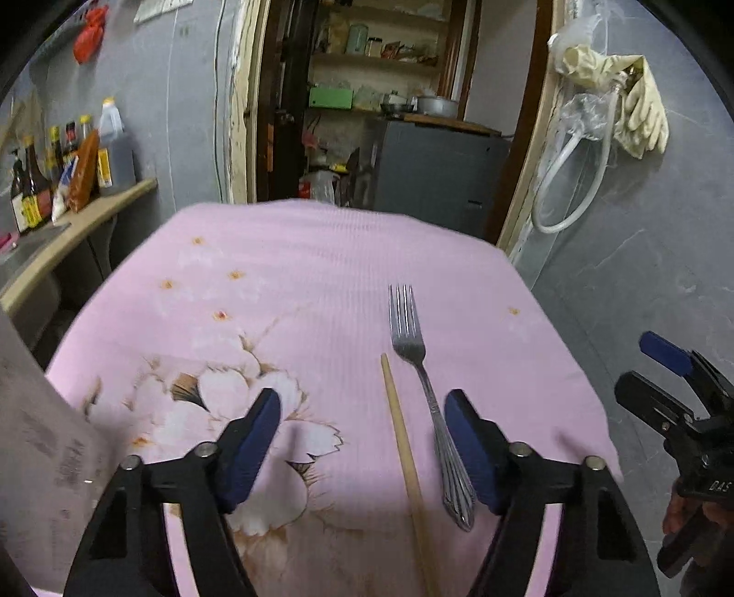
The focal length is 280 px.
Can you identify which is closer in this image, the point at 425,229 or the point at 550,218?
the point at 425,229

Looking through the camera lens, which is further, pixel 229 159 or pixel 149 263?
pixel 229 159

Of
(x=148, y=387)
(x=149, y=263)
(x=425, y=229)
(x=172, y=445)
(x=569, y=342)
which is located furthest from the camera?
(x=569, y=342)

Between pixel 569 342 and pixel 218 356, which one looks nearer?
pixel 218 356

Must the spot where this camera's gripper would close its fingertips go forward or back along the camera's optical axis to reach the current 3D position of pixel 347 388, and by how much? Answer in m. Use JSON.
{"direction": "forward", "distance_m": 0.042}

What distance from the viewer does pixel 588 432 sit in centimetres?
15.6

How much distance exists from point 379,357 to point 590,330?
60.7 cm

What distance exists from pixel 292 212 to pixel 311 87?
1.508 m

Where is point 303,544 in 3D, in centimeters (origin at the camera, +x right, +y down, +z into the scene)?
(-2.8, 10.7, 10.2)

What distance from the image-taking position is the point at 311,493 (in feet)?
0.401

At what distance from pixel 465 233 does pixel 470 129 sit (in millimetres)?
418

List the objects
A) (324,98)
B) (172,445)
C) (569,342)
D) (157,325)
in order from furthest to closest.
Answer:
(324,98), (569,342), (157,325), (172,445)

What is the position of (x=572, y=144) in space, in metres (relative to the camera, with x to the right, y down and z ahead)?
(0.423, -0.355, 0.366)

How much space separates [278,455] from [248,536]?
4.9 cm

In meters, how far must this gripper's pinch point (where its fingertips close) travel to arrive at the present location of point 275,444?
0.058

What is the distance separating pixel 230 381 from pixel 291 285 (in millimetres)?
99

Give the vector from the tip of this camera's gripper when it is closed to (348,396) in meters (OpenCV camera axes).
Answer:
(-0.008, 0.012, 0.038)

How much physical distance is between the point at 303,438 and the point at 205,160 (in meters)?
0.635

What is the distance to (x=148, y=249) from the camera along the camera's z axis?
23.1 cm

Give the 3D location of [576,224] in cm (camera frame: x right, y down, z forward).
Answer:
(54.7, -24.5, 53.7)

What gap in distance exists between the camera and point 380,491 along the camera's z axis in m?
0.128

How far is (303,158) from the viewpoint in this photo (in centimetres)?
131.8

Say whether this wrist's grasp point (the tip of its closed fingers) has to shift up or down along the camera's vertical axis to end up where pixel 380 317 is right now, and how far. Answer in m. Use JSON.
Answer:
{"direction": "up", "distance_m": 0.037}

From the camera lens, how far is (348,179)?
1.475 meters

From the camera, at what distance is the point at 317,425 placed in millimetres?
152

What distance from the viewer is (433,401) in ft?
0.569

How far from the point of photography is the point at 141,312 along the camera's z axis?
0.598ft
